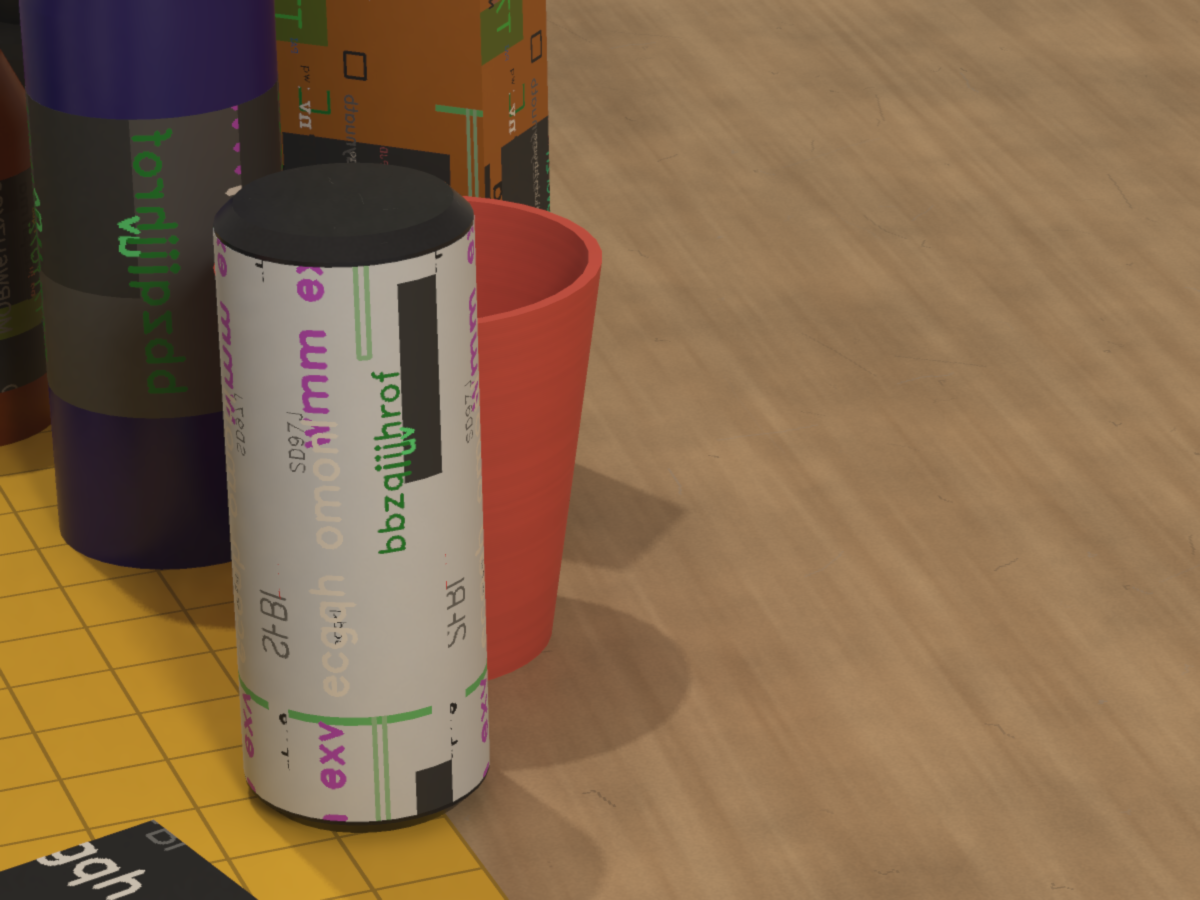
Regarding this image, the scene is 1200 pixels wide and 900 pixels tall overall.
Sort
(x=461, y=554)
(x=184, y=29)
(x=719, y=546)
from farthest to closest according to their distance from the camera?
(x=719, y=546), (x=184, y=29), (x=461, y=554)

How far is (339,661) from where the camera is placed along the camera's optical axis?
78.8cm

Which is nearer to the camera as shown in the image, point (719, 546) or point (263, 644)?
point (263, 644)

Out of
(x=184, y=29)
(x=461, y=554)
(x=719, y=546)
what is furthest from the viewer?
(x=719, y=546)

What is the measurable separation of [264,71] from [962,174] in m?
0.348

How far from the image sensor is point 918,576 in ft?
3.025

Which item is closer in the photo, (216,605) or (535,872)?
(535,872)

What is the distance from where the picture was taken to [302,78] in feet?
3.081

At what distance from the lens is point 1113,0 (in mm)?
1362

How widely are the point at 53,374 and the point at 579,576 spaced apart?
0.449 feet

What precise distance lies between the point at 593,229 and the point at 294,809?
1.239 feet

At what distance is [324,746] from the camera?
796 mm

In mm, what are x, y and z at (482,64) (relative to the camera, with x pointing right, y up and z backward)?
(-28, 92, -917)

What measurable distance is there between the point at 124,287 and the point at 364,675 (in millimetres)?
155

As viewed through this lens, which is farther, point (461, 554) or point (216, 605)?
point (216, 605)

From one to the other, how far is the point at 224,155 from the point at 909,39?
18.70 inches

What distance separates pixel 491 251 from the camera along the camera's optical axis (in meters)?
0.896

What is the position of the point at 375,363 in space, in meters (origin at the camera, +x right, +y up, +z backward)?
(-0.045, 0.017, -0.762)

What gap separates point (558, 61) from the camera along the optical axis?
1.305m

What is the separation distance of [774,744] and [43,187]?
222 millimetres

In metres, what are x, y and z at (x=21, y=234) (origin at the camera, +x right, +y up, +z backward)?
(-0.149, 0.056, -0.987)

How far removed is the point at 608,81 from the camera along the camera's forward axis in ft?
4.211

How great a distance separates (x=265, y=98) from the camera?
35.54 inches
